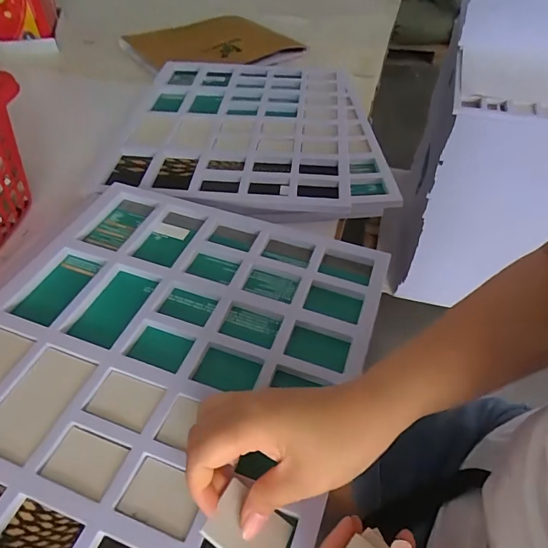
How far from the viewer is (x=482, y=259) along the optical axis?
116.7 cm

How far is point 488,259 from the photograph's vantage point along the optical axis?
1.165 meters

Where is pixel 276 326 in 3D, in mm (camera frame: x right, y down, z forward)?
(2, 50, 394)

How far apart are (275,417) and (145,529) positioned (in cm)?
12.0

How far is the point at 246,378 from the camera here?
36.5cm

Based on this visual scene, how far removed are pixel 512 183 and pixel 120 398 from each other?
3.249ft

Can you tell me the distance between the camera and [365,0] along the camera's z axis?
5.078 ft

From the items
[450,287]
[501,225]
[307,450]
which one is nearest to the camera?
[307,450]

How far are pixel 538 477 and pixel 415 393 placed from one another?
0.268 feet

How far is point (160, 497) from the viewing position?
303 millimetres

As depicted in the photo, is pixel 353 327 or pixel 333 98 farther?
pixel 333 98

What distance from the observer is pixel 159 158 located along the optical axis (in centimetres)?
60.5

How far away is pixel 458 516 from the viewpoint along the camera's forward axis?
32.3 cm

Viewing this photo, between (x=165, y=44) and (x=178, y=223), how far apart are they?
0.802 metres

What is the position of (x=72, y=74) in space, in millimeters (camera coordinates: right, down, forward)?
(-524, -519, 1081)

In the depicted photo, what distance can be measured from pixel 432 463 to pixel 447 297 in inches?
36.45

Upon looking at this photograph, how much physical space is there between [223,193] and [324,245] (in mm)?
164

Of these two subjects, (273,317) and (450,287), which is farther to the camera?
(450,287)

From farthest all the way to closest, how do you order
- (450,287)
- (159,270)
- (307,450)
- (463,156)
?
(450,287), (463,156), (159,270), (307,450)

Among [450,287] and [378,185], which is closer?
[378,185]

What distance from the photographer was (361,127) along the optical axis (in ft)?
2.252

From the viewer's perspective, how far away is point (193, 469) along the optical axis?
24.9cm

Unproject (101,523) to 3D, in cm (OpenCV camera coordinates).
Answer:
(-11.4, 16.5, 27.6)
